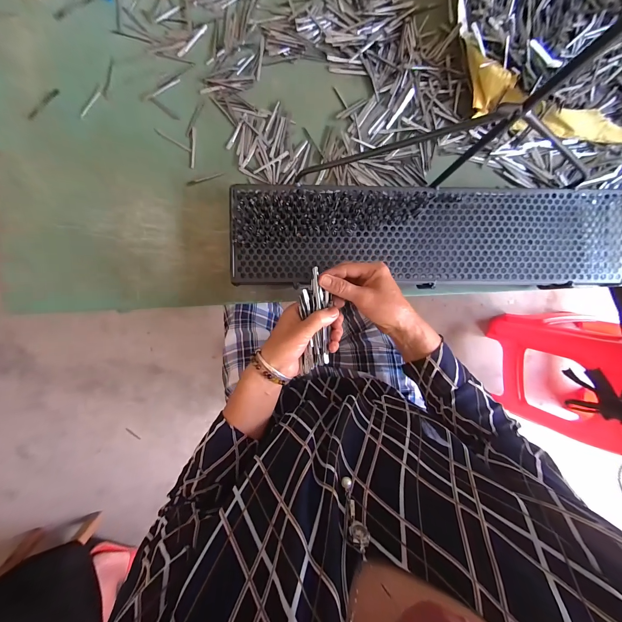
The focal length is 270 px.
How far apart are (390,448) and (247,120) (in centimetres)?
53.9

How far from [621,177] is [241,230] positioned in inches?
26.39

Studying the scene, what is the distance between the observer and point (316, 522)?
8.93 inches

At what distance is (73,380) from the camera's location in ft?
3.79

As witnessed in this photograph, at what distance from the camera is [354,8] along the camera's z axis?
1.497ft

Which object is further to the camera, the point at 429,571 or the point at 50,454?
the point at 50,454

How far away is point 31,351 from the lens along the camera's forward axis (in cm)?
108.9

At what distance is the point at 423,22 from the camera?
1.506ft

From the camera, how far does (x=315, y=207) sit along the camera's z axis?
395mm

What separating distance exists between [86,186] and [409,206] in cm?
53.8

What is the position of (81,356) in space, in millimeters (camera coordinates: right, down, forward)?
(-970, 192, 1147)

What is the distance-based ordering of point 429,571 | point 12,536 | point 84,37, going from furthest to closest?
1. point 12,536
2. point 84,37
3. point 429,571

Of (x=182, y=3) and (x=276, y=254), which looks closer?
(x=276, y=254)

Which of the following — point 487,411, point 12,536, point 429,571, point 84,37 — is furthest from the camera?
point 12,536

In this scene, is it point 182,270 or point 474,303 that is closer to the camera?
point 182,270

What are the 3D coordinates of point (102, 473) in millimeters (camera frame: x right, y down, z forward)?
(-871, 679, 1132)

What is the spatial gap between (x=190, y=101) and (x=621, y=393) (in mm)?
1153

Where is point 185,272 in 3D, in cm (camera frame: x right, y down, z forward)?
(-21.3, -6.5, 46.1)

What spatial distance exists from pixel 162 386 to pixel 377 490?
1.10 m

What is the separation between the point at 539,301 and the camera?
1.12m

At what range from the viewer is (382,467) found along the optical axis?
282 millimetres

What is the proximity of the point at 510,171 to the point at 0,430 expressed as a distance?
1.99 metres

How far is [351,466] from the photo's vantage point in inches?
11.39
